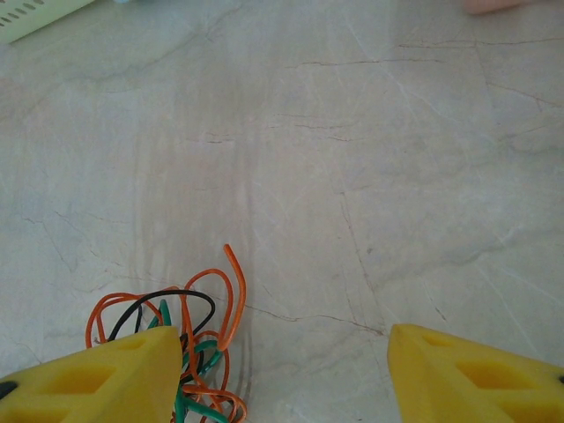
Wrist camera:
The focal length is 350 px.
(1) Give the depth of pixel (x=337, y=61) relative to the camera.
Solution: 160 mm
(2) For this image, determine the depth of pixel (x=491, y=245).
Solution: 119 mm
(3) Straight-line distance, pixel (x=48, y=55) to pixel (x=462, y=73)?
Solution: 336 mm
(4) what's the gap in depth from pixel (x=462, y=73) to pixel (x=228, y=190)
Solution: 47 mm
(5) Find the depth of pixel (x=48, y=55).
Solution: 305 mm
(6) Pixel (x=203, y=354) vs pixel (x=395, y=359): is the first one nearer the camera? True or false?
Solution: false
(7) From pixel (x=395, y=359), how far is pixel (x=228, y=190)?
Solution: 117 mm
